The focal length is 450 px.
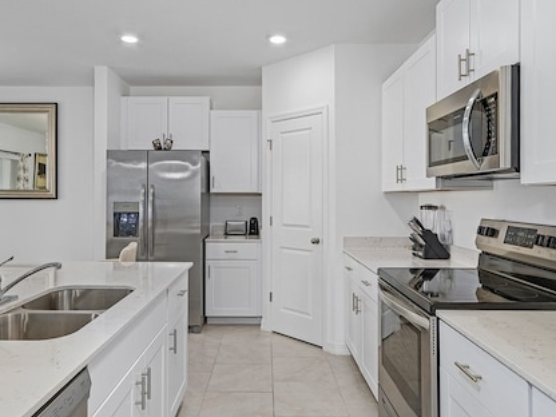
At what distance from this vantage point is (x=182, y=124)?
16.0 feet

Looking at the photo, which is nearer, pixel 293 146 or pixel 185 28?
pixel 185 28

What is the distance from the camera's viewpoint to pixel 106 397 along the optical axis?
4.41ft

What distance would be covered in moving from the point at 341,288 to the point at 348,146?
120 centimetres

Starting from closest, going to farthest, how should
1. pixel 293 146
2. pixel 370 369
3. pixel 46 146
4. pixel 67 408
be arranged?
pixel 67 408 → pixel 370 369 → pixel 293 146 → pixel 46 146

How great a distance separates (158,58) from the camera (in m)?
4.22

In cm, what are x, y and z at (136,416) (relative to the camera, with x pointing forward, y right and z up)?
(167, -53, -78)

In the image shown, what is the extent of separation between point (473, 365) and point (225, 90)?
449cm

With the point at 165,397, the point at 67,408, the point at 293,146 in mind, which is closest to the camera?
the point at 67,408

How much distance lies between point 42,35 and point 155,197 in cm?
167

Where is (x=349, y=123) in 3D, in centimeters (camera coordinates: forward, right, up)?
(378, 60, 71)

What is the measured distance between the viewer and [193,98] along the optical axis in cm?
485

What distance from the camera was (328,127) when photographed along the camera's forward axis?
3.84m

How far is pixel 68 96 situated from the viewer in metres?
5.27

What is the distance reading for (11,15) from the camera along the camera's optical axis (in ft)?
10.7

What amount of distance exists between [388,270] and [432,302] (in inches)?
29.1

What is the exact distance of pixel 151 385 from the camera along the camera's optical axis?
1926 mm

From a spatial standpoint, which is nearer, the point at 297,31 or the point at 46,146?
the point at 297,31

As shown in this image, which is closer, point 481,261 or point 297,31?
point 481,261

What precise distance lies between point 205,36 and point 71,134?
2472 millimetres

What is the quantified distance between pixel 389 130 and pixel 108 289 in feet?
7.90

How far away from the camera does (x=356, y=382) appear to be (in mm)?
3125

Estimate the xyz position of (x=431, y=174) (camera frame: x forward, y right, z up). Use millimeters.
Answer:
(2369, 808, 180)
